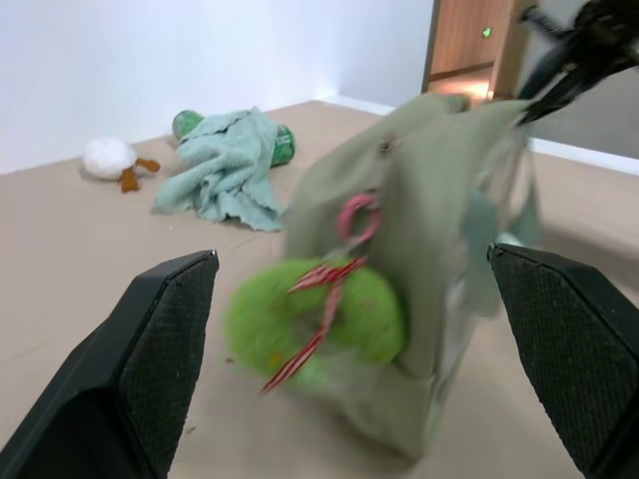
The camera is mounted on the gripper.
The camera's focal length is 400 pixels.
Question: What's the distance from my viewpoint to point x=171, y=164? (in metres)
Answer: 0.579 metres

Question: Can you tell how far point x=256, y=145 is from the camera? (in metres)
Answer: 0.491 metres

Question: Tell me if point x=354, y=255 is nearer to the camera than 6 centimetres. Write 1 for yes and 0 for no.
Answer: 0

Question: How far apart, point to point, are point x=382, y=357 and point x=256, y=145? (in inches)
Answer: 15.5 inches

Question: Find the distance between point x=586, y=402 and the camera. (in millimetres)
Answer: 67 millimetres

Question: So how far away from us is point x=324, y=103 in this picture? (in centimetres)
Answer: 95.3 centimetres

